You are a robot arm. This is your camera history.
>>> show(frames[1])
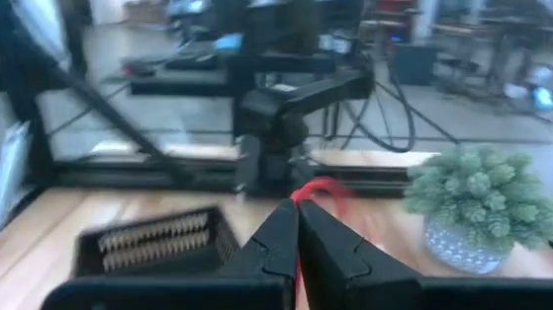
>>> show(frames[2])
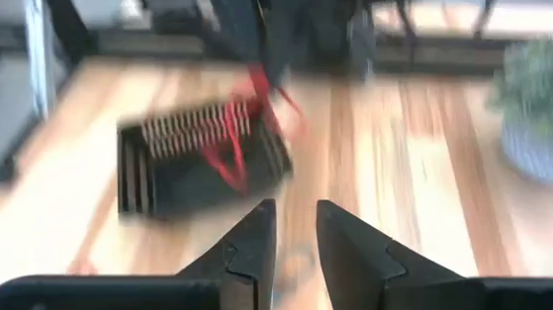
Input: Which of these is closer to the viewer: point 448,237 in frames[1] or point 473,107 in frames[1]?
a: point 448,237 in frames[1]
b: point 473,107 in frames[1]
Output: a
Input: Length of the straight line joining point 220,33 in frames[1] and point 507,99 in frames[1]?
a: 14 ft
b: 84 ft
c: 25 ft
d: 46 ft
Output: a
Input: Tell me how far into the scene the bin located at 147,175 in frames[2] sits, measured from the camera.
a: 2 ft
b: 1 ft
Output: b
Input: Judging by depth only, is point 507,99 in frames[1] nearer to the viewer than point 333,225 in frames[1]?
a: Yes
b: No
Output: b
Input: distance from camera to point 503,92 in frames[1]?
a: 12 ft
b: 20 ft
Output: a
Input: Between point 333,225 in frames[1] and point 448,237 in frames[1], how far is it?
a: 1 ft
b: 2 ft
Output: a
